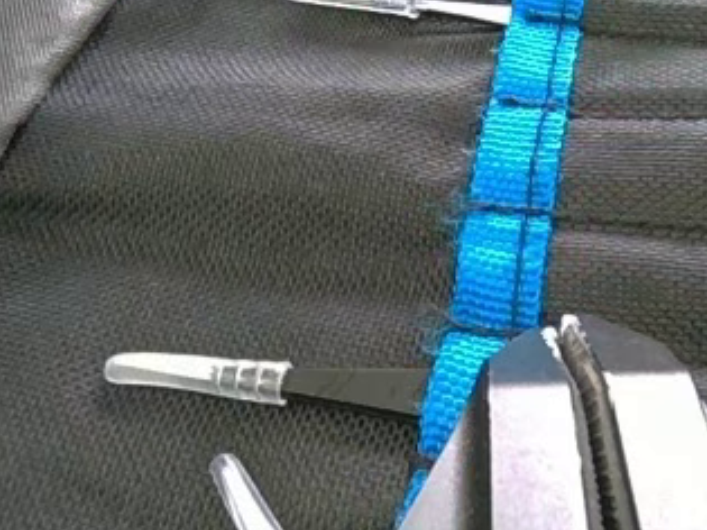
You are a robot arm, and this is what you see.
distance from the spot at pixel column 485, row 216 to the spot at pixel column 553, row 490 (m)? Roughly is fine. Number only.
0.07
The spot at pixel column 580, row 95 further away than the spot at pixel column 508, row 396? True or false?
True
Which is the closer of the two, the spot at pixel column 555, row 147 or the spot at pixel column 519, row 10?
spot at pixel column 555, row 147
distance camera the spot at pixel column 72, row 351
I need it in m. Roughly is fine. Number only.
0.13
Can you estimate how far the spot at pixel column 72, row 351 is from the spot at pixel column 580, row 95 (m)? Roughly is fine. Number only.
0.09
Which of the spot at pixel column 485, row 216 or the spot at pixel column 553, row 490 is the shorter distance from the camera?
spot at pixel column 553, row 490
